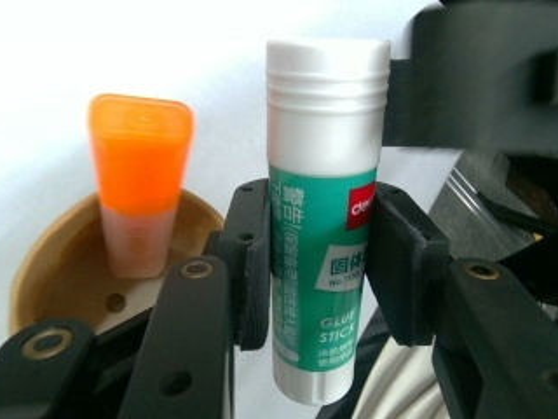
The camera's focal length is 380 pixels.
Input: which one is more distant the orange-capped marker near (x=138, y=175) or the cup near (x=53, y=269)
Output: I'd go with the cup.
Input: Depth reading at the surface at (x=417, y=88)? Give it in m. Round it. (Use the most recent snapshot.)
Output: Around 0.06 meters.
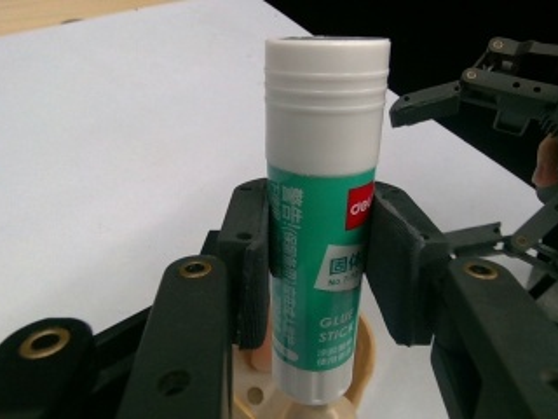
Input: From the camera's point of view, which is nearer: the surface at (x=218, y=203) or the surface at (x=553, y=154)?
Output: The closer one is the surface at (x=553, y=154).
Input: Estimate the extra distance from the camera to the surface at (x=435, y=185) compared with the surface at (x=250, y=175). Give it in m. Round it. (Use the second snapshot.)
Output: 0.07 meters farther.
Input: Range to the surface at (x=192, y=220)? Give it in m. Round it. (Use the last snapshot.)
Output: It's 0.28 meters away.
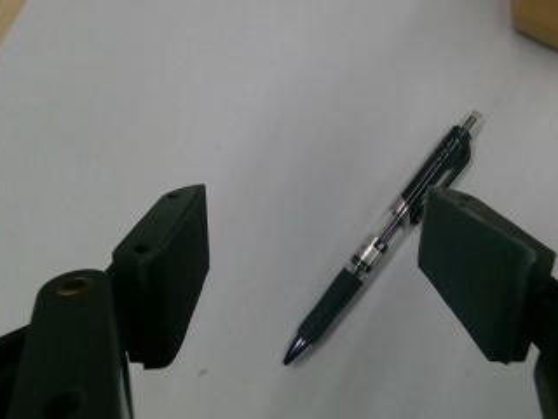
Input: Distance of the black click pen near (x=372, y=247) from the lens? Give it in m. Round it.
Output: About 0.18 meters from the camera.
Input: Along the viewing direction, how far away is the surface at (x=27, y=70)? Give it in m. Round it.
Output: Roughly 0.29 meters.
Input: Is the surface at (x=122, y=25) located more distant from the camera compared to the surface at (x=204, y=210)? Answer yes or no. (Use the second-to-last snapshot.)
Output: yes
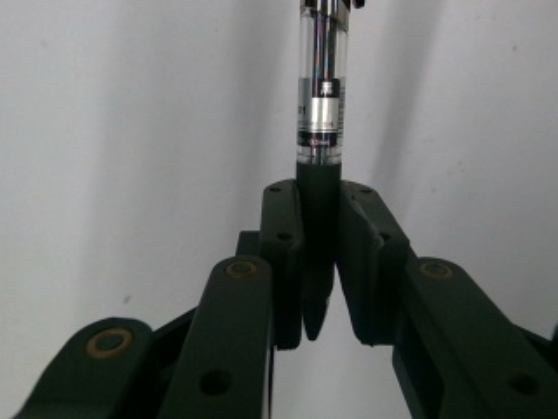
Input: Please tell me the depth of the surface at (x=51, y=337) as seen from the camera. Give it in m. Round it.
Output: Its depth is about 0.20 meters.
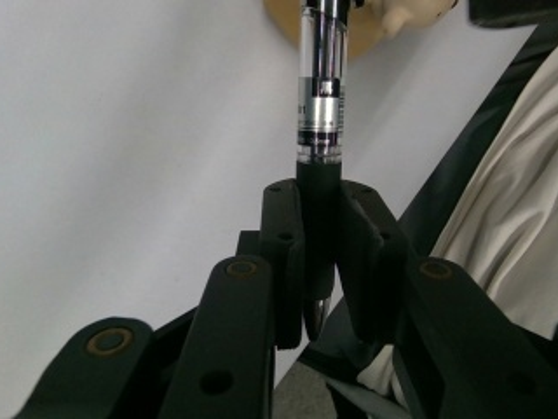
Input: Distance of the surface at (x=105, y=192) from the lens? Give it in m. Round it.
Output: Looks like 0.21 meters.
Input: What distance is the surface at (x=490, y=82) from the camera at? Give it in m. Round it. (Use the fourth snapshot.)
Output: Its depth is about 0.15 meters.
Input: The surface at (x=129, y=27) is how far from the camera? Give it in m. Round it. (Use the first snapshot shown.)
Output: Maybe 0.24 meters.
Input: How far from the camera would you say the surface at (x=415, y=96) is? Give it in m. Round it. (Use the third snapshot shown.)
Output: About 0.19 meters from the camera.
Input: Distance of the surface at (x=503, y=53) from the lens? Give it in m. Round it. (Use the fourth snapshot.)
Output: Looks like 0.15 meters.
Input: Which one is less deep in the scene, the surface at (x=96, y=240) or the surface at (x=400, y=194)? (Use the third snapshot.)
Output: I'd say the surface at (x=400, y=194).
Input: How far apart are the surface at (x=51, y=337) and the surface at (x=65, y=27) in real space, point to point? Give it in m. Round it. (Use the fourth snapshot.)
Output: approx 0.15 meters
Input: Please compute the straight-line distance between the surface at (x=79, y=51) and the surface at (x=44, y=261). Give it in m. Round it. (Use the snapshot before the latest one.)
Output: I get 0.10 meters.
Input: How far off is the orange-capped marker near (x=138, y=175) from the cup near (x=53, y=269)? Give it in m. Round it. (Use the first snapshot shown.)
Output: The distance is about 0.07 meters.
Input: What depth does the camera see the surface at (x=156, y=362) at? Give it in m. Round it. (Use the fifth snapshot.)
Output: Roughly 0.06 meters.
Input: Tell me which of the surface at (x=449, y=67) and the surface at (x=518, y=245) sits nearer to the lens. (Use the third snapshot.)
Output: Closer: the surface at (x=518, y=245)
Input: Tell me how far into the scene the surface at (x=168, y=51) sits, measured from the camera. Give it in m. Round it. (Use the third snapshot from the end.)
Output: Maybe 0.25 meters.
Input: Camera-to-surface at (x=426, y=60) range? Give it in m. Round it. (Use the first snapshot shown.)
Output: About 0.06 meters.
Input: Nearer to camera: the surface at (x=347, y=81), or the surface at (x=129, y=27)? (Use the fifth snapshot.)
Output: The surface at (x=129, y=27) is the nearer one.
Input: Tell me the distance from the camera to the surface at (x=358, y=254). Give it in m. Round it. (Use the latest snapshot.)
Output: About 0.09 meters.
